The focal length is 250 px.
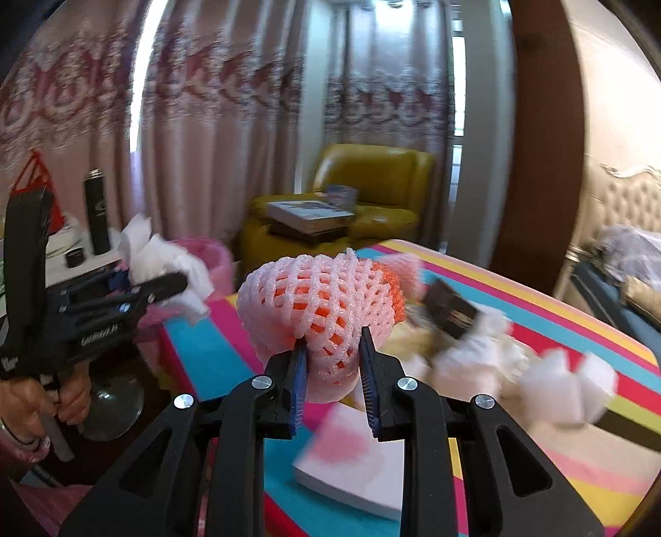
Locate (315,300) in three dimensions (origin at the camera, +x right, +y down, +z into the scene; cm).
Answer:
(-0.8, 1.2, 11.3)

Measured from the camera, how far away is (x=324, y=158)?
1944 millimetres

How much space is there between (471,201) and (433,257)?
1.28m

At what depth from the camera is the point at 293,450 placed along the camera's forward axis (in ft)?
0.63

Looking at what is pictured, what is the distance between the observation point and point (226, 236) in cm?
156.6

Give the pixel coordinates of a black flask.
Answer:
(96,211)

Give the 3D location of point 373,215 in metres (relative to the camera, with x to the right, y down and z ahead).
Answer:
(0.204, -0.292, 1.252)

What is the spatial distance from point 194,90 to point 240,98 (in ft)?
1.24

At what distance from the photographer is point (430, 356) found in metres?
0.26

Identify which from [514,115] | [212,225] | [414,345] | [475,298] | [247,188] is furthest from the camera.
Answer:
[247,188]

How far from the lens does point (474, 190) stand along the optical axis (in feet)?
5.02

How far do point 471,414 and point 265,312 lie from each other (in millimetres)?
98

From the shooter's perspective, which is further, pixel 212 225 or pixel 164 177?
pixel 212 225

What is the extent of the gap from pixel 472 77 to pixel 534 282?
151.7 cm

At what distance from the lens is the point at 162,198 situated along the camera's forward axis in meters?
1.05

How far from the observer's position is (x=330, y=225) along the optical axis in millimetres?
1363

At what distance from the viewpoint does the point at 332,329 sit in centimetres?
10.9

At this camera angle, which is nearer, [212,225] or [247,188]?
[212,225]
